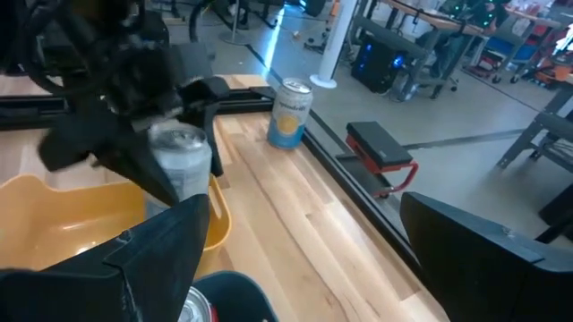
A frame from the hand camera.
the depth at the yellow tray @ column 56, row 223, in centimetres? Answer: Seen from the camera, the yellow tray @ column 56, row 223 lies at a depth of 33 centimetres.
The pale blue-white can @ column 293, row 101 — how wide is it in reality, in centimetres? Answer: The pale blue-white can @ column 293, row 101 has a width of 6 centimetres.
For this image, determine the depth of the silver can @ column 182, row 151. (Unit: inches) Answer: From where the picture was taken, the silver can @ column 182, row 151 is about 11 inches away.
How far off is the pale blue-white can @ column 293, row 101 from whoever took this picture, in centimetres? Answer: The camera is separated from the pale blue-white can @ column 293, row 101 by 49 centimetres.
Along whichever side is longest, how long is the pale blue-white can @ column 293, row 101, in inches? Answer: A ruler laid along the pale blue-white can @ column 293, row 101 would read about 5 inches.
